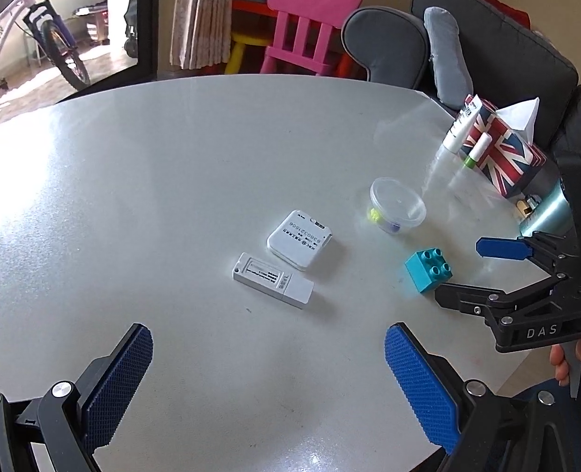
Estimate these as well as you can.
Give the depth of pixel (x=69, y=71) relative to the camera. approximately 843 mm
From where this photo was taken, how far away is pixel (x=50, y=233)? approximately 184 mm
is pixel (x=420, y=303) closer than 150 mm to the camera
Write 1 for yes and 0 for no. 0
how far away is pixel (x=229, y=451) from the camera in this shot approximately 132 mm
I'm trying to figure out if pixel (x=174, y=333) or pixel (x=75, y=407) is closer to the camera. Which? pixel (x=75, y=407)
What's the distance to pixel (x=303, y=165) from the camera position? approximately 299 mm
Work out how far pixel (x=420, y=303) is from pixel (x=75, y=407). approximately 244 mm
